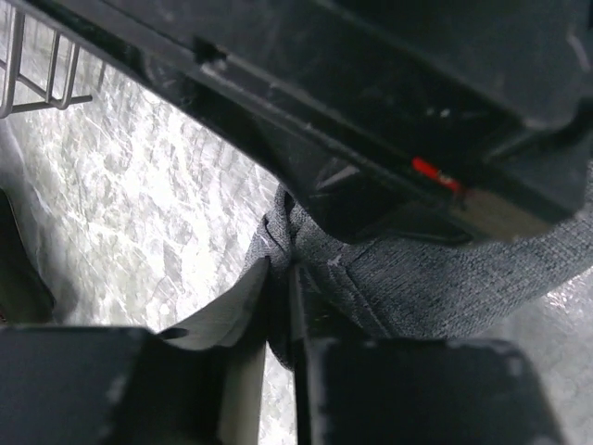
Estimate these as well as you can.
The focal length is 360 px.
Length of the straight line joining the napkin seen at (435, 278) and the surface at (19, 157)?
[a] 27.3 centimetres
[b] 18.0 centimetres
a
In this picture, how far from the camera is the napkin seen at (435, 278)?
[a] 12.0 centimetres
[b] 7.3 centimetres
a
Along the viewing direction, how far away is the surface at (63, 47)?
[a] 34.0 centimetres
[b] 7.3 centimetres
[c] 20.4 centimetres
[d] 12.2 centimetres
c
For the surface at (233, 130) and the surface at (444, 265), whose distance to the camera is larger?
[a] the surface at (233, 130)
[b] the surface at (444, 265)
b
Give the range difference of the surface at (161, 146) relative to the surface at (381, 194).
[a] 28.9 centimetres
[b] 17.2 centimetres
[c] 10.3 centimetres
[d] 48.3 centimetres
c
